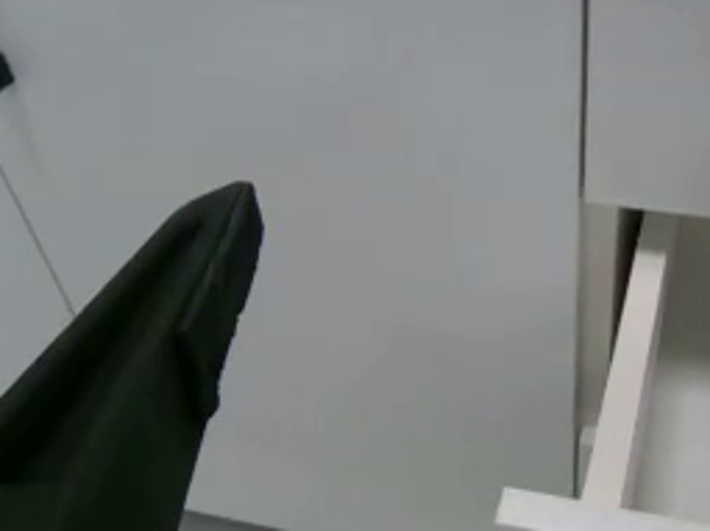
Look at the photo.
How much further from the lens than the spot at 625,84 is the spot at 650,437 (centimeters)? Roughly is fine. 14
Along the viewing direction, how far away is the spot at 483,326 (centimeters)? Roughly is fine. 59
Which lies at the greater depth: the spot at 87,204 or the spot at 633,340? spot at 87,204
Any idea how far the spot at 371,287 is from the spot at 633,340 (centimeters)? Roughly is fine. 19
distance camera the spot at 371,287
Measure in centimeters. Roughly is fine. 61
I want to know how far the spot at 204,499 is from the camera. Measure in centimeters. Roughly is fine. 87
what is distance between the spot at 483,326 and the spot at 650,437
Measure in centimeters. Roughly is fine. 13
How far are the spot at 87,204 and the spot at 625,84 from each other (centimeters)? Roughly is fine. 37
